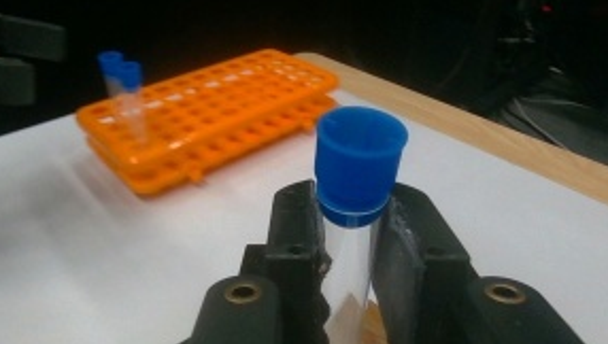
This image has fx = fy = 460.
Measured from the camera, the surface at (x=560, y=3) is 1883 mm away.
Measured from the camera, the surface at (x=190, y=32) is 1319 mm away.
Measured from the camera, the surface at (x=300, y=279) is 74 mm away.
Measured from the camera, the surface at (x=273, y=96) is 462 mm away.
Measured from the camera, the surface at (x=205, y=7) is 1335 mm away.
Measured from the camera, the surface at (x=524, y=207) is 385 mm away.
The surface at (x=547, y=274) appears at a camera distance of 323 mm.
The 3D distance between the surface at (x=560, y=3) and the surface at (x=190, y=32) comes to 1487 mm.
